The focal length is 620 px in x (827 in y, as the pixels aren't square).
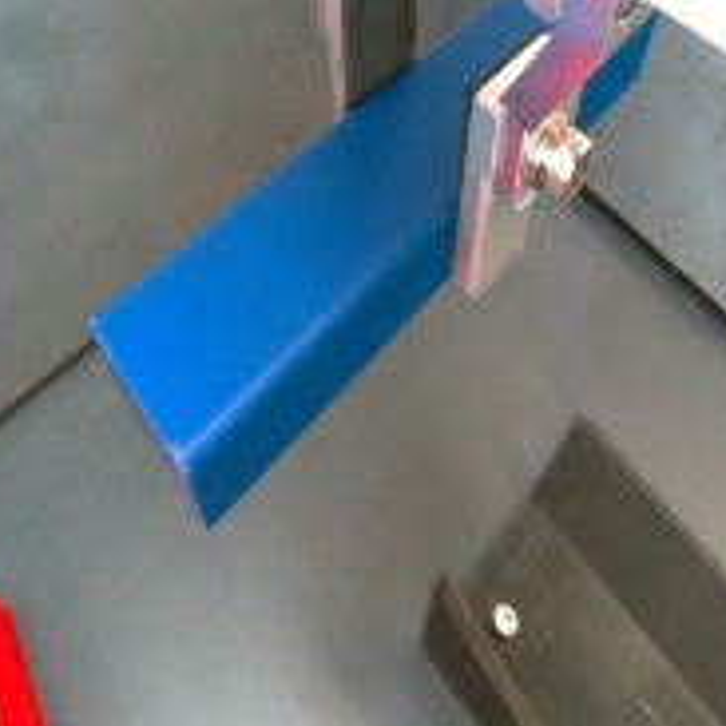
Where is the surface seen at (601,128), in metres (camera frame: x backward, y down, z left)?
(-0.382, -0.111, -0.151)

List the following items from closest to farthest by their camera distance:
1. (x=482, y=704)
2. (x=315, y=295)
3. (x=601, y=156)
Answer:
(x=315, y=295), (x=482, y=704), (x=601, y=156)

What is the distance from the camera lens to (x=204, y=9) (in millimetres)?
353

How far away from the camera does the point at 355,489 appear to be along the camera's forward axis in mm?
321

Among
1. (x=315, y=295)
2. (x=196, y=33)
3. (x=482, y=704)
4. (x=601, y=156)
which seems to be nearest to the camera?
(x=315, y=295)

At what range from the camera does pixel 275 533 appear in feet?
1.026

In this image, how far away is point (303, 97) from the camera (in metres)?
0.389

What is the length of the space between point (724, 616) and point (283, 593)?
0.196 m

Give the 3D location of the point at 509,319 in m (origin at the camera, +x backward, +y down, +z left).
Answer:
(-0.361, -0.019, -0.086)

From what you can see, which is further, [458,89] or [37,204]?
[37,204]

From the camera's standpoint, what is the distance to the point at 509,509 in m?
0.316

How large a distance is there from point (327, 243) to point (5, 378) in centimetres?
27.2

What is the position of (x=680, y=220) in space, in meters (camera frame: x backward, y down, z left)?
(-0.360, -0.064, -0.190)

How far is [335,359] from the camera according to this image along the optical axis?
126 mm

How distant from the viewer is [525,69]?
0.360 feet

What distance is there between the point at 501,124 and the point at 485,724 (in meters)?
0.213

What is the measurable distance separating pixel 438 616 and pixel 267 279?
15.7 cm

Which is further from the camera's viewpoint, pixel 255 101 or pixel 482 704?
pixel 255 101

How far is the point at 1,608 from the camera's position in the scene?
0.957 feet

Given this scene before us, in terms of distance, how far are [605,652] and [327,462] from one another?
5.84 inches

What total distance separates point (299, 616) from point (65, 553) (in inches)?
4.62

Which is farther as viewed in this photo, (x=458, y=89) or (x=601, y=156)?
(x=601, y=156)

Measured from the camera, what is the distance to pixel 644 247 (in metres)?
0.381
